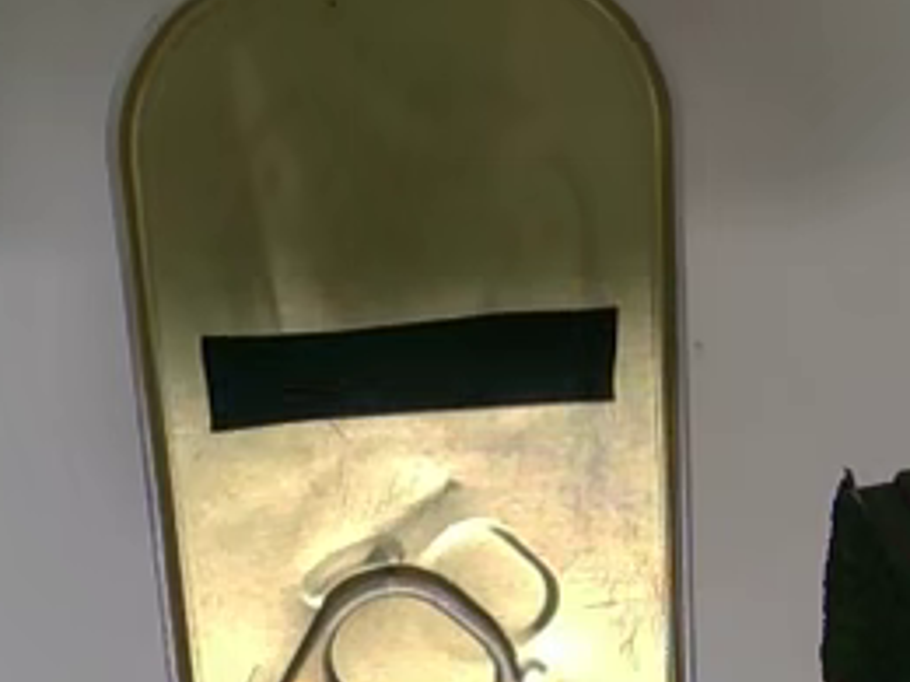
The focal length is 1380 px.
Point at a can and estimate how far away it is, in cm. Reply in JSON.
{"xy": [400, 187], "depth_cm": 14.1}
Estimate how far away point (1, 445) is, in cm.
19.0
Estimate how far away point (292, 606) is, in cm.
15.1
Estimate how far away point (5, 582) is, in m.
0.194
